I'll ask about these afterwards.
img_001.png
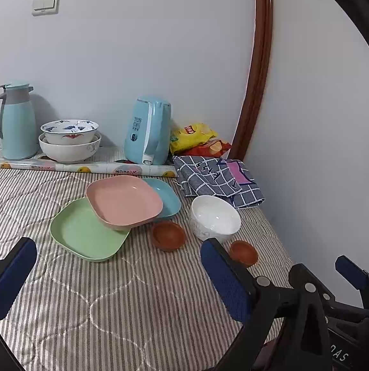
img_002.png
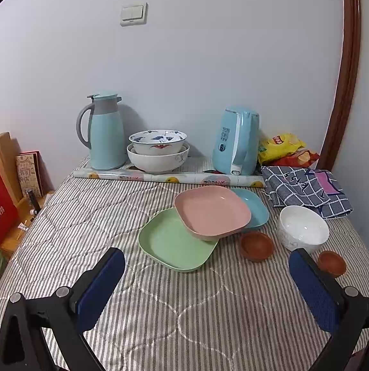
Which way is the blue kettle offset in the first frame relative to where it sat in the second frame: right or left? left
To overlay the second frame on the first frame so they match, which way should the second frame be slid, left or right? left
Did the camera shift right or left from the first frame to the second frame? left
